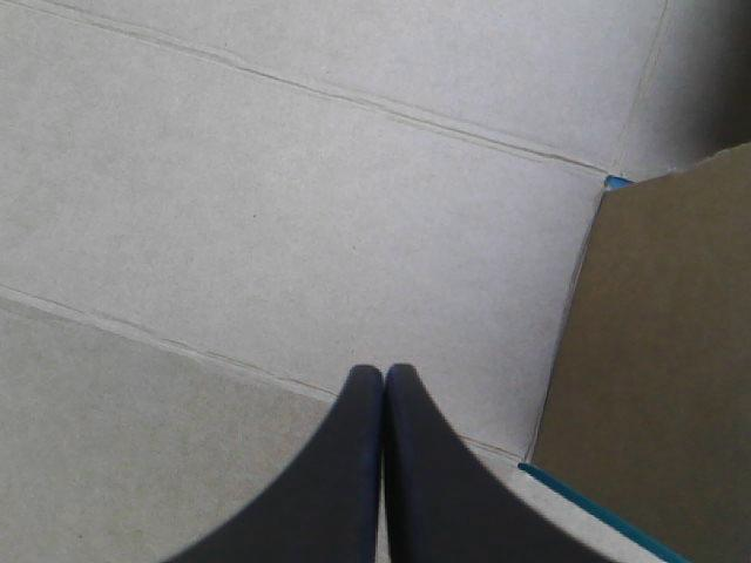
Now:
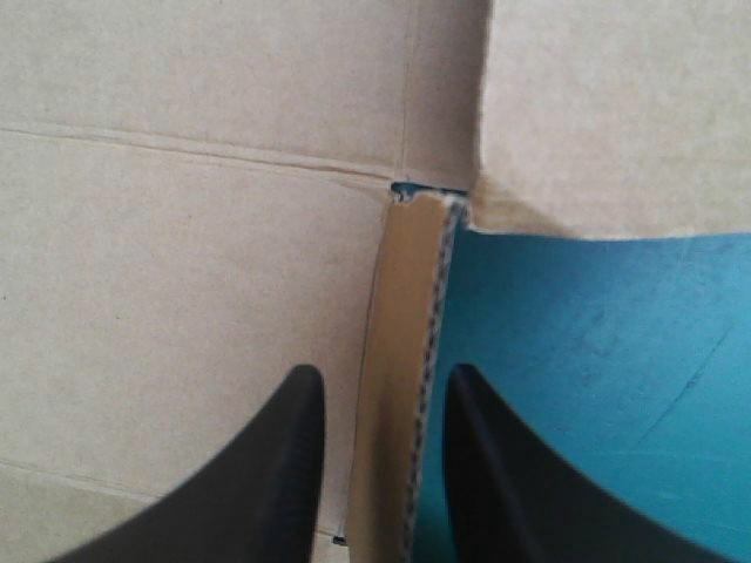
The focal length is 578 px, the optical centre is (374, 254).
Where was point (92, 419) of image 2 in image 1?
[310, 328]
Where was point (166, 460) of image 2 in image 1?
hidden
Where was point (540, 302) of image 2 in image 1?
hidden
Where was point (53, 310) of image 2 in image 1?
[297, 233]
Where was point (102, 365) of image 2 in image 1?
[329, 283]
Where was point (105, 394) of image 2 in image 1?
[326, 308]
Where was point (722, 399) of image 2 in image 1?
out of view
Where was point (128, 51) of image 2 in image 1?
[409, 38]
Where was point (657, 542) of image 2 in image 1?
on the gripper
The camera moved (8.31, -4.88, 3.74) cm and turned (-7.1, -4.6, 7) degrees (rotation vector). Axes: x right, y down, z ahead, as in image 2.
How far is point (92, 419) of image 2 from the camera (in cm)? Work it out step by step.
Match in image 1: (310, 328)
Lens distortion: small
With the camera's turn undone = (310, 328) rotated by (7.1, 4.6, -7) degrees = (362, 260)
Disparity in x = 362 − 92 = 270 px
Pixels from centre = 362 − 374 = -12 px
Depth = (focal length × move right − pixels from centre × move ahead) ÷ disparity = (578 × 8.31 − (-12) × 3.74) ÷ 270 = (4803.18 − (-44.88)) ÷ 270 = 4848.06 ÷ 270 = 18.0 cm
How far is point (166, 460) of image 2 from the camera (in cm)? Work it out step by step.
Match in image 1: hidden, so can't triangulate
Depth ≈ 18.4 cm
